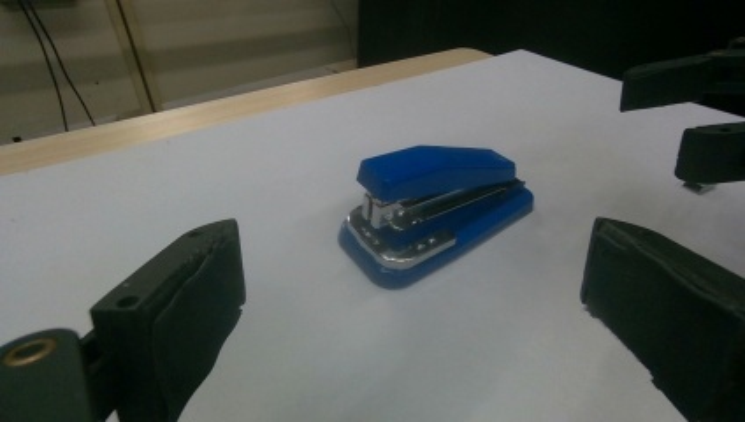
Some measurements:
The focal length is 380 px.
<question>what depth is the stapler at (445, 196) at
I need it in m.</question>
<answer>0.225 m</answer>
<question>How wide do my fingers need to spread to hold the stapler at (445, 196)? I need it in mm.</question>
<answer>70 mm</answer>
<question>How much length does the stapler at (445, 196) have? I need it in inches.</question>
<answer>4.6 in</answer>
